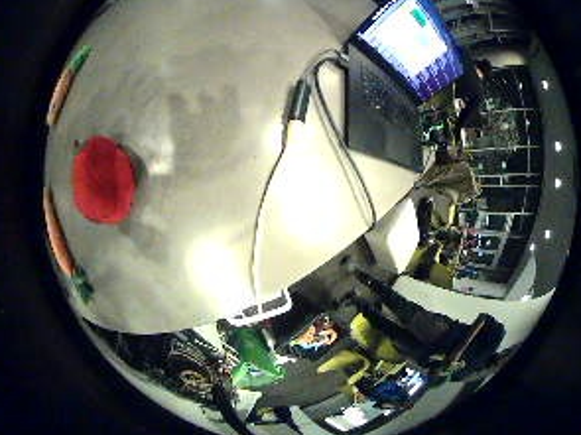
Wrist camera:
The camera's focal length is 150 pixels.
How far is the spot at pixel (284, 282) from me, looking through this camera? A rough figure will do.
Around 22 cm.
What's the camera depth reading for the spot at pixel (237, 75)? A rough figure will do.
About 12 cm.
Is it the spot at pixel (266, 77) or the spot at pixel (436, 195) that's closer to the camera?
The closer one is the spot at pixel (266, 77).
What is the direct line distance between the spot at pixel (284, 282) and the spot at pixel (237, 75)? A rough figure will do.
Roughly 29 cm.
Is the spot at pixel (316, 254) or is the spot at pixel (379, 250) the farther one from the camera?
That's the spot at pixel (379, 250).
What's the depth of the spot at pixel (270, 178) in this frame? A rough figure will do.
That's 17 cm.
